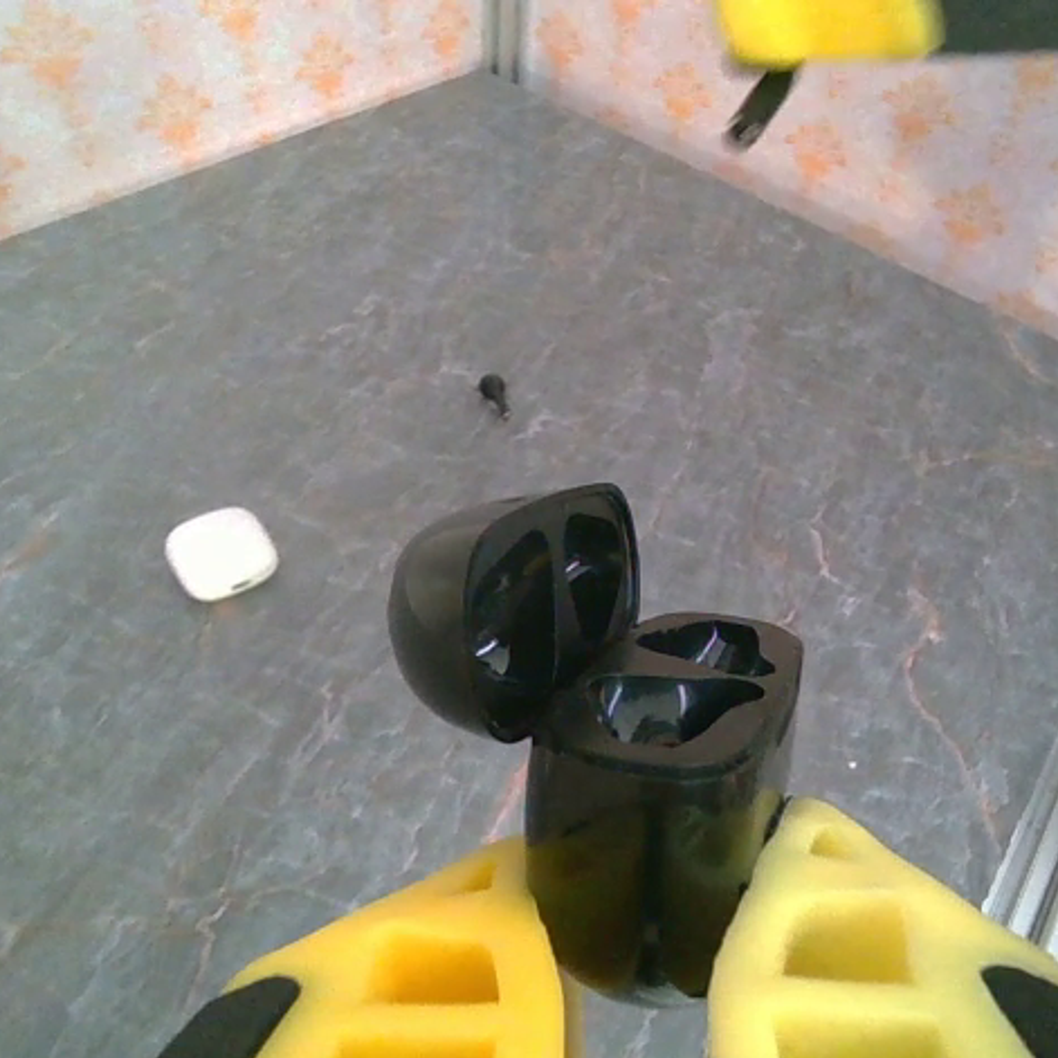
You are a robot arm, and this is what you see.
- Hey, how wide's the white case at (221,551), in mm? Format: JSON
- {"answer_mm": 45}
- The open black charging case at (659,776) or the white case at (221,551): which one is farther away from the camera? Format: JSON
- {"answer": "white case"}
